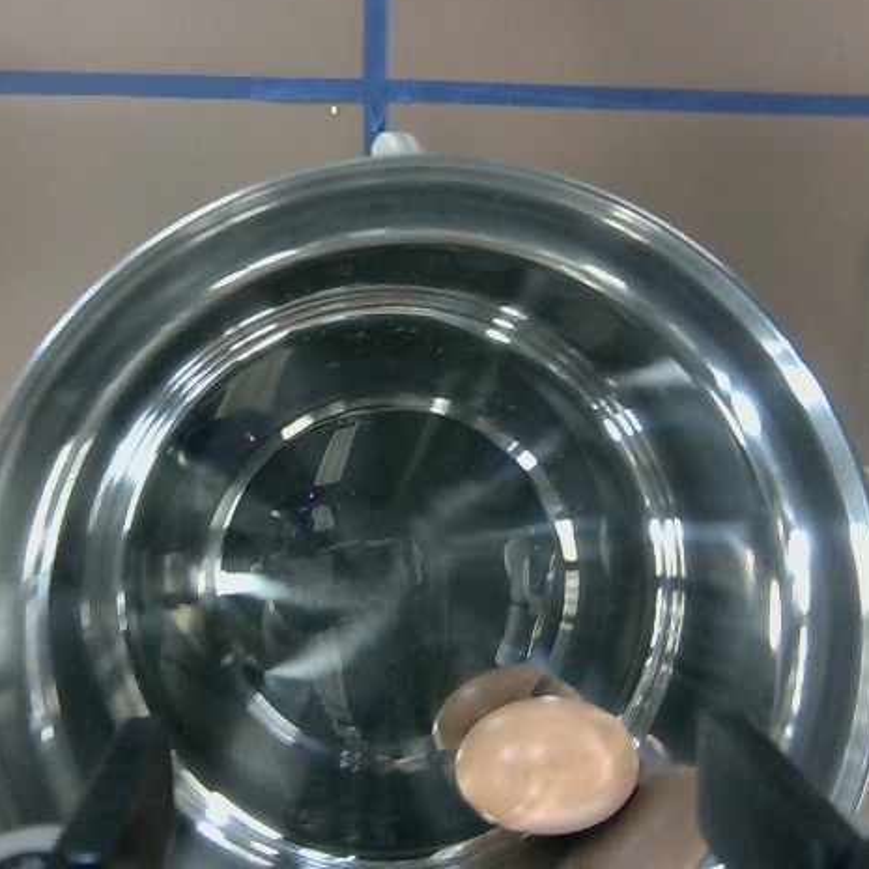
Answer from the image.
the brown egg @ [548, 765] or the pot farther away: The pot.
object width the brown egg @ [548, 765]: 5.4 cm.
